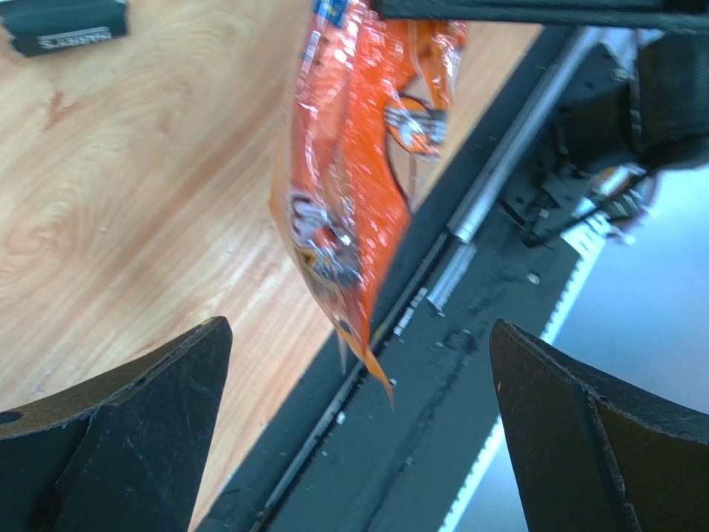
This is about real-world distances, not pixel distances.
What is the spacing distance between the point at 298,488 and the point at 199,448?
0.677 feet

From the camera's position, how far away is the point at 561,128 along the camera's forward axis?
1.309 feet

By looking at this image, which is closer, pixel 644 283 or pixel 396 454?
pixel 396 454

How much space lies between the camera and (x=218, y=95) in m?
0.295

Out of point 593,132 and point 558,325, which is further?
point 558,325

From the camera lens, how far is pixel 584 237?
0.420m

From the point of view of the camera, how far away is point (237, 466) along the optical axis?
0.292m

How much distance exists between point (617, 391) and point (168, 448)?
9.2 centimetres

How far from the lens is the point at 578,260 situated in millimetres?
415

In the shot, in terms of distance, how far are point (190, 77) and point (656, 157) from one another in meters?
0.308

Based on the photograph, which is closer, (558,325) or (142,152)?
(142,152)

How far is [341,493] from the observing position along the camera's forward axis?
1.035 feet

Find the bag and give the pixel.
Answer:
(349,188)

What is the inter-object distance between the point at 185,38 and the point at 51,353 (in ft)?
0.639

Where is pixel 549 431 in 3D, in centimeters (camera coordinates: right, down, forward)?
(4.2, 3.6, 10.2)

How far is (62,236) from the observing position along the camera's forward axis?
25.8 centimetres

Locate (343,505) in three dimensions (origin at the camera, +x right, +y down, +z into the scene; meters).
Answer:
(-0.008, 0.159, 0.315)

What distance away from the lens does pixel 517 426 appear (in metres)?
0.123
